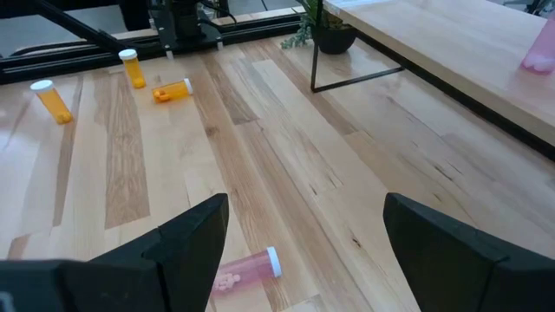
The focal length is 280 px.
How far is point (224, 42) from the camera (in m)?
0.63
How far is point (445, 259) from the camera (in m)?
0.07
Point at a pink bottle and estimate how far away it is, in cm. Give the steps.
Pixel: (255, 268)
Opposite edges: (240, 259), (248, 284)
Apparent size = sqrt((248 - 240)^2 + (284 - 259)^2) = 26 px
Real size: about 2.4 cm
Distance from the camera = focal length * real size / apparent size = 280 * 2.4 / 26 = 25.8 cm
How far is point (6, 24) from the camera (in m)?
0.74
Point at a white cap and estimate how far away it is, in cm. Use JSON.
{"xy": [274, 260], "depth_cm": 24.6}
